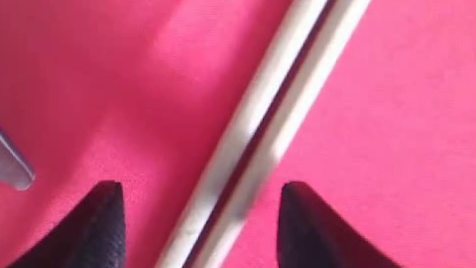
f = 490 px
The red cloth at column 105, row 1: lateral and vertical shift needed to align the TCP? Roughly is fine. left 2 cm; up 5 cm
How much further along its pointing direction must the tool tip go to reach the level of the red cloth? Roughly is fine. about 2 cm
